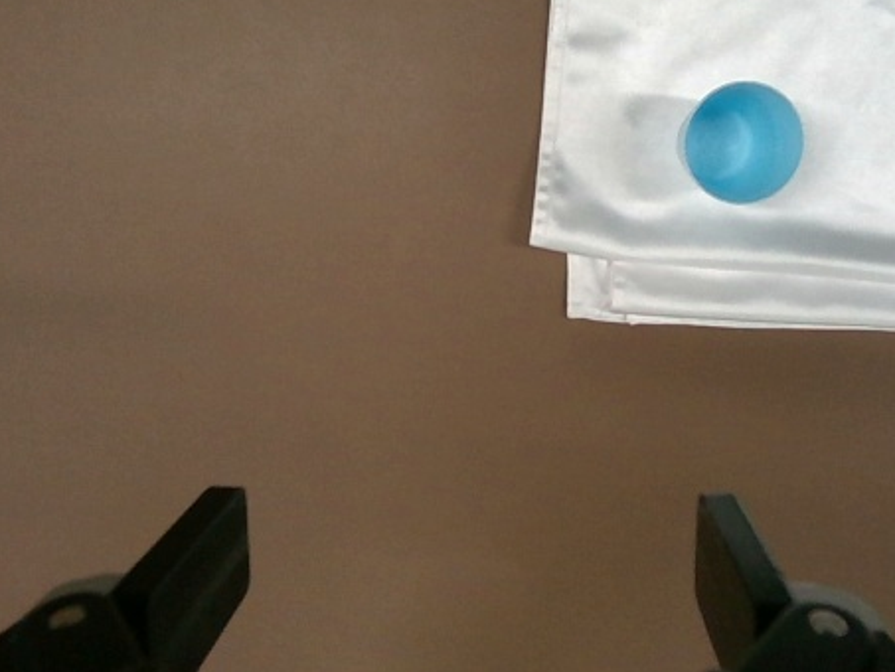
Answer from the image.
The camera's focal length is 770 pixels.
The alignment correction needed for the blue cup in the gripper's frame is 5.8 in right and 3.9 in up.
The axial distance from the jaws to the blue cup is 12.9 in.
